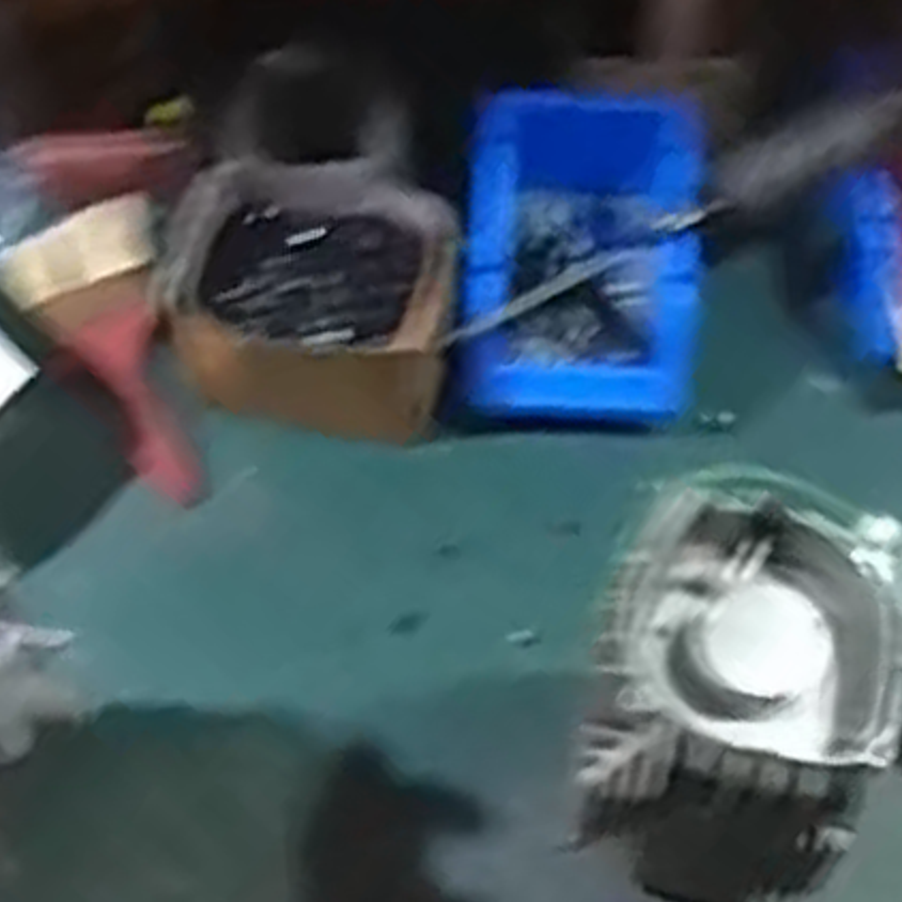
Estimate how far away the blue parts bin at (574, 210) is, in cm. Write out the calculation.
Opposite edges: (579, 92), (579, 428)
Real size ≈ 19.0 cm
Size in pixels = 428 - 92 = 336 px
Focal length ≈ 1620 px
Depth = focal length · real size / size in pixels = 1620 · 19.0 / 336 = 91.6 cm
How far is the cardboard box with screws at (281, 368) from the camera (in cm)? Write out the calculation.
Opposite edges: (160, 300), (454, 300)
Real size ≈ 16.4 cm
Size in pixels = 454 - 160 = 294 px
Depth = focal length · real size / size in pixels = 1620 · 16.4 / 294 = 90.4 cm
